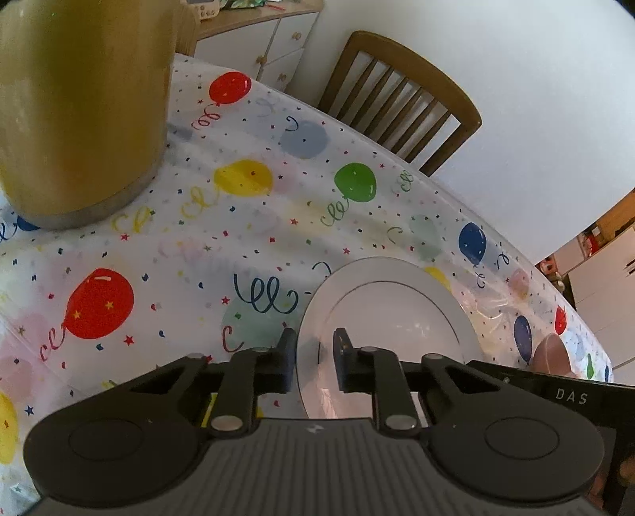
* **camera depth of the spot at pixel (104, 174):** 5 in
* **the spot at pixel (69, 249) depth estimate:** 5 in
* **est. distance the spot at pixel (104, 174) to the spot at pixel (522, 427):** 8 in
